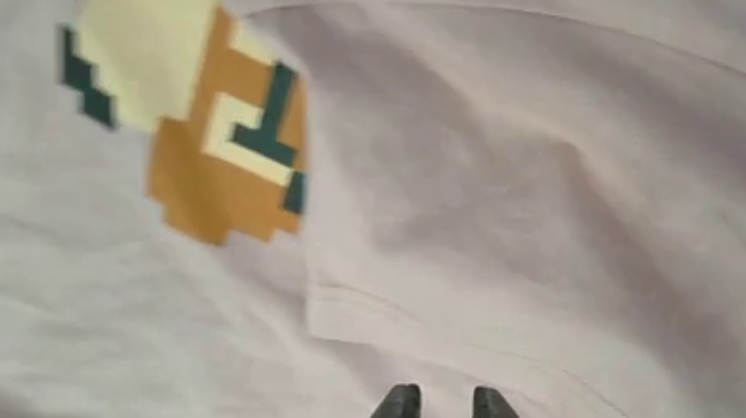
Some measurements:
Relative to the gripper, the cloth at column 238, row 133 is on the left.
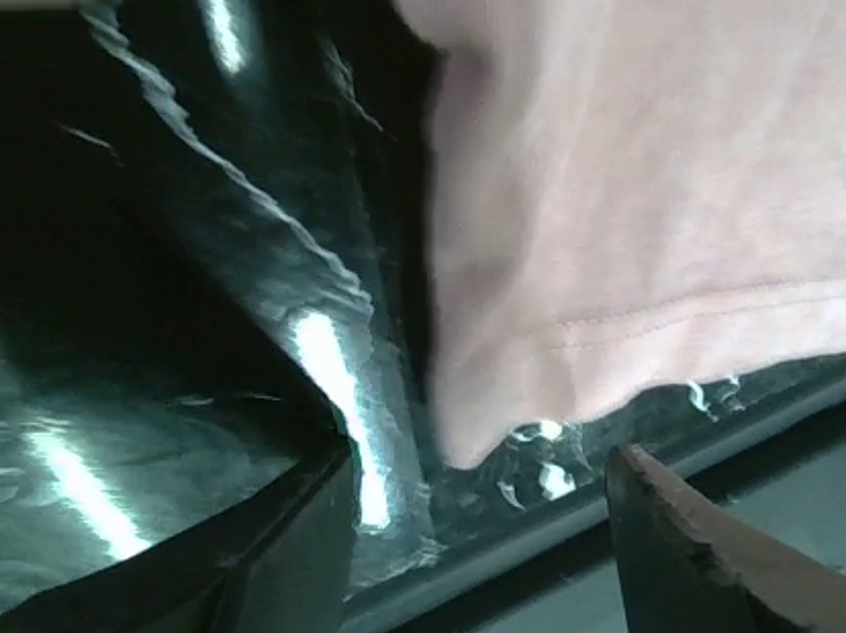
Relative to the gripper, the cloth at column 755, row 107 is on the right.
